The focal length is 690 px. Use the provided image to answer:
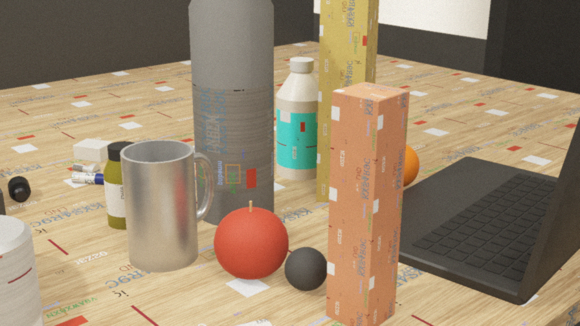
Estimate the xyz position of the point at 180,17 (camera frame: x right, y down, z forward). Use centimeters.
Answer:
(-24.6, -32.6, 154.0)

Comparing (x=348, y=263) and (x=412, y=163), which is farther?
(x=412, y=163)

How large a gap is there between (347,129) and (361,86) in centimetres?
3.9

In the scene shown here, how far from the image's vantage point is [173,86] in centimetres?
134.5

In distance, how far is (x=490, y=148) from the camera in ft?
3.303

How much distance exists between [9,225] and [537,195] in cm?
58.8

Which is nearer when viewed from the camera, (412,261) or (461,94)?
(412,261)

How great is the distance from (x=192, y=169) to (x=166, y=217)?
5.0 cm

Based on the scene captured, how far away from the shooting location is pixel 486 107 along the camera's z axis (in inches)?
48.04

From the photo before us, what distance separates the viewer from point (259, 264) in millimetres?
615

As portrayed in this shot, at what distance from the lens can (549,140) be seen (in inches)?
41.17

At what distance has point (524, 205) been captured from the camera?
780 millimetres

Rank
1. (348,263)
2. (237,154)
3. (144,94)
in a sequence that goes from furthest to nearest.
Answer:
(144,94) → (237,154) → (348,263)

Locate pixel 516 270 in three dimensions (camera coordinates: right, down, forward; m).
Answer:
(0.211, 0.100, 0.641)

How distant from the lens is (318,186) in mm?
811

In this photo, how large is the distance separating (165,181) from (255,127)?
13.3 centimetres

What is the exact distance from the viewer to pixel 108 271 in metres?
0.658
